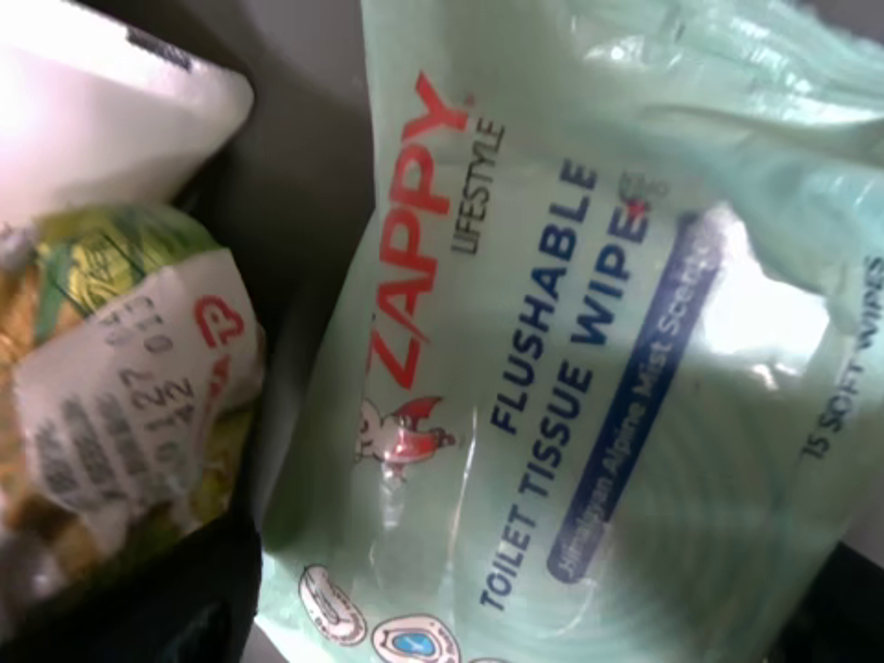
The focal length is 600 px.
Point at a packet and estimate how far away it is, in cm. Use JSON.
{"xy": [85, 360], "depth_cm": 6.1}
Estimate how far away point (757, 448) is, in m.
0.066
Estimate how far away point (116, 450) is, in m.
0.061
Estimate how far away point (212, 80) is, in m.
0.082
